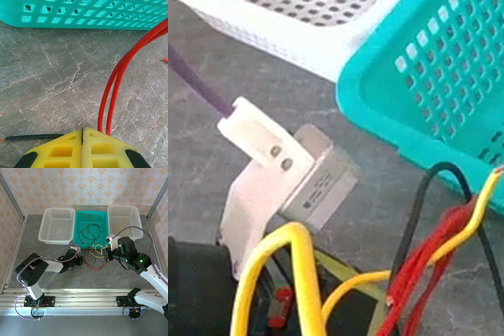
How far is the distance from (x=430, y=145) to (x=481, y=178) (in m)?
0.031

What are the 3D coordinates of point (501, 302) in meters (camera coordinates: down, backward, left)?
(0.077, -0.360, -0.095)

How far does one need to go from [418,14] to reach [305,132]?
0.387ft

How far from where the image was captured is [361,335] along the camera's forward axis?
0.324 meters

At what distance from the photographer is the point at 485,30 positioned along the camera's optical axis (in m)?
0.412

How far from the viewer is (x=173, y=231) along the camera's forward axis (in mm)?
471

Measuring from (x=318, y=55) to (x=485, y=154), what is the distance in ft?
0.413

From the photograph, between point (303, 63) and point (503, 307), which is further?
point (303, 63)

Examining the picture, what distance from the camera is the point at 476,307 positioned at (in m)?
0.368

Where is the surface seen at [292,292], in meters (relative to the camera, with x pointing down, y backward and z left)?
(0.056, -0.286, 0.019)

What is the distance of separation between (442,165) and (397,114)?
8.6 centimetres

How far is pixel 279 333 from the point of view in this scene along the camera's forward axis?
0.287 metres

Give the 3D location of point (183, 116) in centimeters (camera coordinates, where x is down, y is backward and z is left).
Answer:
(-4.1, -53.5, 12.3)

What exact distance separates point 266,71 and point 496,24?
7.76 inches

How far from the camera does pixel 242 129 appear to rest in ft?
0.964

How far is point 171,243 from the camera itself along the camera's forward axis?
0.989 ft

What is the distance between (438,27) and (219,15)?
0.463 ft

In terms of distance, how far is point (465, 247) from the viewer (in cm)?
39.0

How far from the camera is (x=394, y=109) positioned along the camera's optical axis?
14.78 inches
